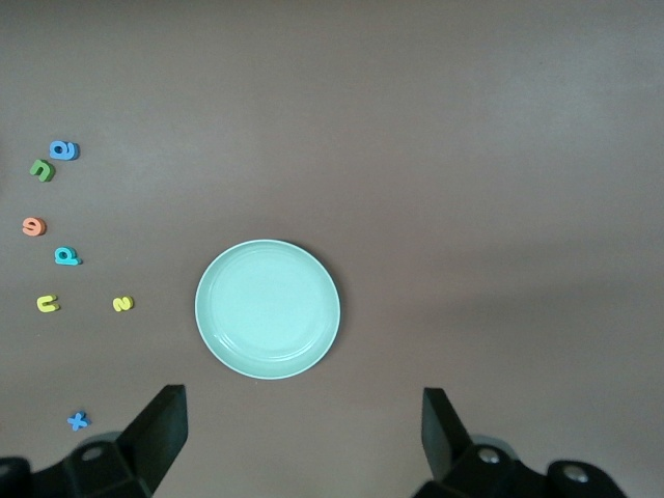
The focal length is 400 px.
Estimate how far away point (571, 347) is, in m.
0.574
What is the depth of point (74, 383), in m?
0.599
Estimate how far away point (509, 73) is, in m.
0.516
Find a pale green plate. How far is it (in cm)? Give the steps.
Position in the image: (269, 309)
Edges: (195, 309), (340, 309)
Apparent size = 340 - 195 = 145 px
Physical size: about 20.0 cm
Distance from the camera = focal length * physical size / apparent size = 400 * 20.0 / 145 = 55.2 cm
